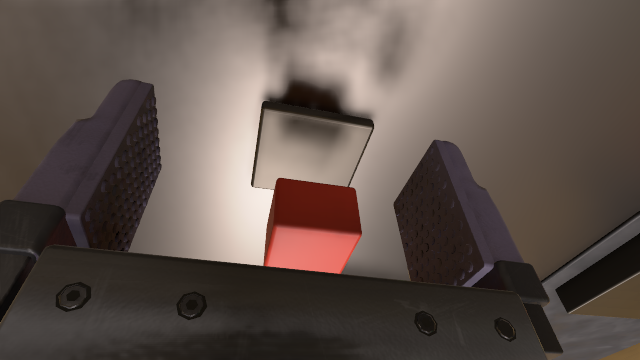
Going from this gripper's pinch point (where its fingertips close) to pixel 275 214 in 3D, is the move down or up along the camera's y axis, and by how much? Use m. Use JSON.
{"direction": "down", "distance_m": 0.024}

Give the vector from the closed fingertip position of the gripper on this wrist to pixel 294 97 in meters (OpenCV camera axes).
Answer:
(-0.003, -0.032, 0.048)

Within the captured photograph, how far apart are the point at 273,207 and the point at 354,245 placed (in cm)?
3.9

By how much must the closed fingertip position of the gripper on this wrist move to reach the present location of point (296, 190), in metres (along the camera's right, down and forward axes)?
(-0.001, 0.014, 0.025)

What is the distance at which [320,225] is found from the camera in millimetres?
145

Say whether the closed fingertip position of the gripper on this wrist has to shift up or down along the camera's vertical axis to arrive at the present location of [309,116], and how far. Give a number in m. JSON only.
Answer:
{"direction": "up", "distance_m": 0.023}

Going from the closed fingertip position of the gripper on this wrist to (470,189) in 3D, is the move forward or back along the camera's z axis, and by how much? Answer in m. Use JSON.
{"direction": "back", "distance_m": 0.020}

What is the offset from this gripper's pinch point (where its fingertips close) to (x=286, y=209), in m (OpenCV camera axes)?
(-0.004, 0.022, 0.016)

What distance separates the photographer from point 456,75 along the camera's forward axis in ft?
0.568

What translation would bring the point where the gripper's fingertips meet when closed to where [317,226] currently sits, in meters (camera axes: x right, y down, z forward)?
(0.009, 0.029, 0.014)

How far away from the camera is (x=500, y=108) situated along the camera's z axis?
18.8 centimetres

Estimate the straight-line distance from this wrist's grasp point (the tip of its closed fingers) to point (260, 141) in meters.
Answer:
0.063

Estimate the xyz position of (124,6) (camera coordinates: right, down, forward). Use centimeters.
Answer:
(-8.0, -7.1, 14.5)

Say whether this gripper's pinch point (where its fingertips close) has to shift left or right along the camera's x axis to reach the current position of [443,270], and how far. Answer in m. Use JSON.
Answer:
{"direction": "right", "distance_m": 0.048}

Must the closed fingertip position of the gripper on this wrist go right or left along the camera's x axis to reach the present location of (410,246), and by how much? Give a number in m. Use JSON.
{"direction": "right", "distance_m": 0.044}

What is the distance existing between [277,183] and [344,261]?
4.7 centimetres

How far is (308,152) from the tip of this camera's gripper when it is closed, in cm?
6.5

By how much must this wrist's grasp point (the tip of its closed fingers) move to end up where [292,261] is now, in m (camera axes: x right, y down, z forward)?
(-0.003, 0.047, 0.030)

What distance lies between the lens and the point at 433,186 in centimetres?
12.2

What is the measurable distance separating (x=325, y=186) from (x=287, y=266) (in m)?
0.041
